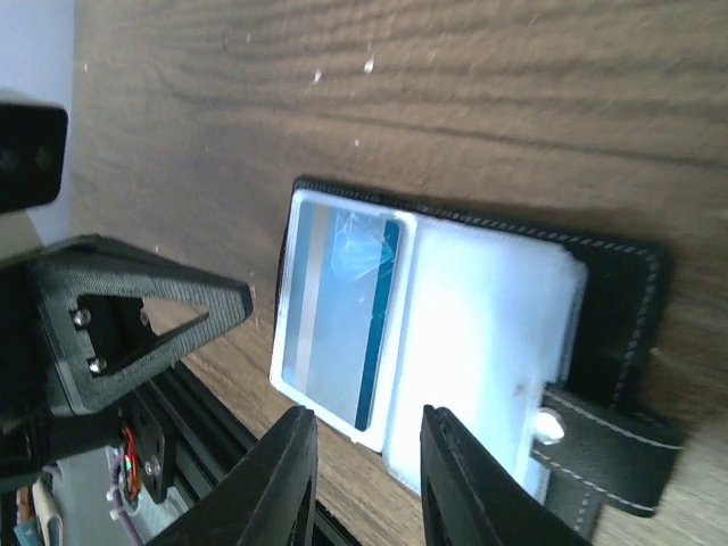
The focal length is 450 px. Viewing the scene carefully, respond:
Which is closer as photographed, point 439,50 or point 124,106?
point 439,50

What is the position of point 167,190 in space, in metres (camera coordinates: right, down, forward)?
(-0.143, -0.061, 0.326)

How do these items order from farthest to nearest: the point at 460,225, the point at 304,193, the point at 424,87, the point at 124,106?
the point at 124,106 > the point at 304,193 > the point at 424,87 > the point at 460,225

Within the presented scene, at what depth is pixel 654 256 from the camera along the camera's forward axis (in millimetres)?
110

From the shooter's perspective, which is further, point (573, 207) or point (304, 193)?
point (304, 193)

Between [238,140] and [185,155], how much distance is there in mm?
70

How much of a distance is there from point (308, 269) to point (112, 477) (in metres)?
0.395

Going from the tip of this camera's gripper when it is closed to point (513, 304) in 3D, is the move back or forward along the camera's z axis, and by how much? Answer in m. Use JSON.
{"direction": "forward", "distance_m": 0.024}

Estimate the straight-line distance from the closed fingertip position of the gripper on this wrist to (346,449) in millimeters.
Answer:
114

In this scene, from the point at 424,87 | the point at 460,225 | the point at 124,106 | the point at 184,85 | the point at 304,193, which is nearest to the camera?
the point at 460,225

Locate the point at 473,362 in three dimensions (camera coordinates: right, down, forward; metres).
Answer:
(0.034, 0.027, 0.133)

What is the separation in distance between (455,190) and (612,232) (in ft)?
0.171

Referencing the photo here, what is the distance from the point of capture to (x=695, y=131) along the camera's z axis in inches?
4.14

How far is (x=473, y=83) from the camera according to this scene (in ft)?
0.479

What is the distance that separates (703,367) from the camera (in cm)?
10.6

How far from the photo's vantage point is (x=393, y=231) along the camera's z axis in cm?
16.0

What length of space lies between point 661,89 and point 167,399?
34.9cm

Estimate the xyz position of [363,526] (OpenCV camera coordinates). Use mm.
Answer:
(1, 112, 194)

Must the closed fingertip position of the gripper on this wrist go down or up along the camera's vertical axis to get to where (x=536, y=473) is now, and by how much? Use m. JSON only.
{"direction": "down", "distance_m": 0.020}

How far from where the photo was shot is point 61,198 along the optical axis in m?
0.572

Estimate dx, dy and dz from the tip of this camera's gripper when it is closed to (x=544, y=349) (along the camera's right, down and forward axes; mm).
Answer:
(44, -15, 16)

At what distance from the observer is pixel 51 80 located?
1.749ft

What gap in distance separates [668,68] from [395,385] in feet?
0.411

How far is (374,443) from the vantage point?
17.5cm

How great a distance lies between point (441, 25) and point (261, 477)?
153mm

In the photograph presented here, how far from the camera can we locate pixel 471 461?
2.71 inches

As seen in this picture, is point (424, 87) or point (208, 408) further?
point (208, 408)
